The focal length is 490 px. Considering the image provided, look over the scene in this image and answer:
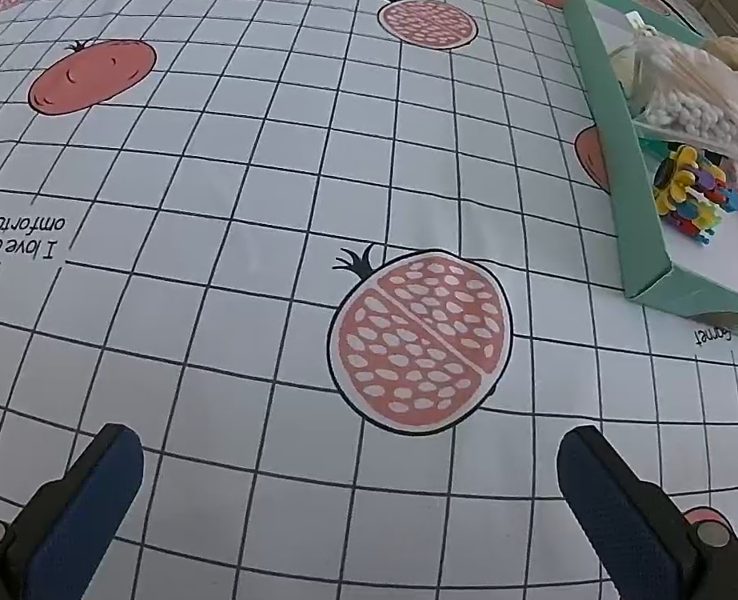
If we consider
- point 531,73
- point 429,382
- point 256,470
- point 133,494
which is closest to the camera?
point 133,494

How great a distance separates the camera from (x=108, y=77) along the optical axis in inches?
8.12

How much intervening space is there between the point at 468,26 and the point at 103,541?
321 mm

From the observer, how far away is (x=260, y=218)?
0.178 m

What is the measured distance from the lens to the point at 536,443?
15.4cm

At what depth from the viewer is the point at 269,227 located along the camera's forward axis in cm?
17.7

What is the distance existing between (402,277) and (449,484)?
7.4 centimetres

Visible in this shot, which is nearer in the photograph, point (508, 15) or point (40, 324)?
point (40, 324)

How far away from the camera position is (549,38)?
29.3 centimetres

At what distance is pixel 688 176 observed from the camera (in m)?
0.190

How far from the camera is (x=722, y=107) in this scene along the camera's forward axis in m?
0.193

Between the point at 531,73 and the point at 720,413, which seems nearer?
the point at 720,413

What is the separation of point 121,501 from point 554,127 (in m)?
0.252

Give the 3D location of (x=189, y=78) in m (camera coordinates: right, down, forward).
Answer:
(-0.087, -0.108, 0.212)

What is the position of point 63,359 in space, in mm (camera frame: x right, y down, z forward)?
(-100, 20, 139)

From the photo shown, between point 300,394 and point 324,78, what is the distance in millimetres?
158

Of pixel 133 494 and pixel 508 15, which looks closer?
pixel 133 494

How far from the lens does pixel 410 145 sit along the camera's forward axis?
0.211 meters

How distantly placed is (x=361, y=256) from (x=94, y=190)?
4.38 inches

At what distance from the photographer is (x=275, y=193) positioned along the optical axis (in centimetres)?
18.5

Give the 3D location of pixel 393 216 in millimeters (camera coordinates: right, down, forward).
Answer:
(10, -32, 189)

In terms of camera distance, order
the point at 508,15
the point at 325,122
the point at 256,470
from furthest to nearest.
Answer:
the point at 508,15 → the point at 325,122 → the point at 256,470

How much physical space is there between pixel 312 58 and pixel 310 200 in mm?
99
